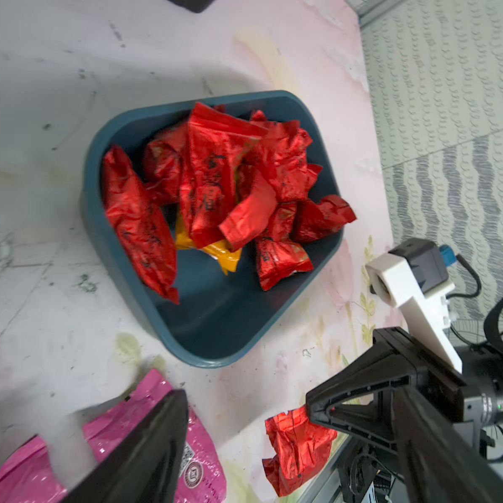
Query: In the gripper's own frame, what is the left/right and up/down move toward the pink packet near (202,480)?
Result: left by 0.07 m / down by 0.16 m
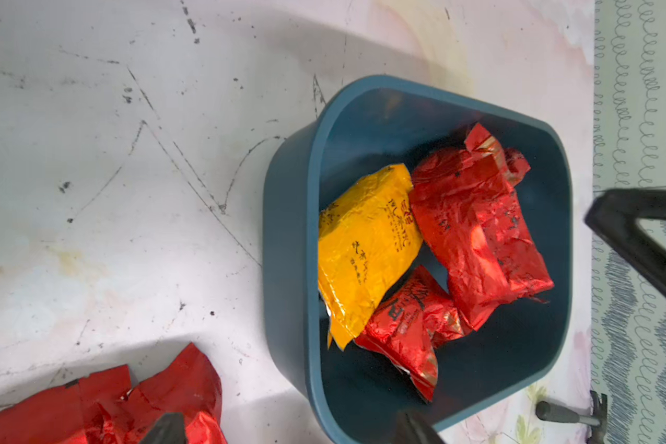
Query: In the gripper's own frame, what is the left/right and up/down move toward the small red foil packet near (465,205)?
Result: right by 0.11 m / up by 0.01 m
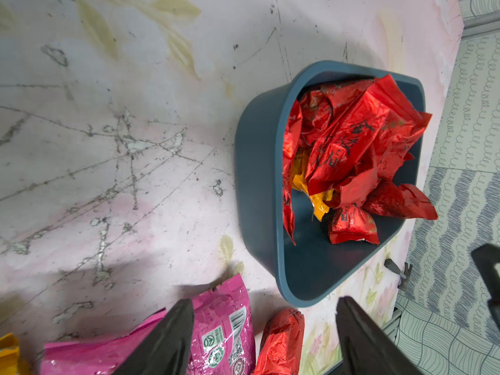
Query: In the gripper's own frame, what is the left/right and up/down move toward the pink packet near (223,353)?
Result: left by 0.03 m / down by 0.10 m
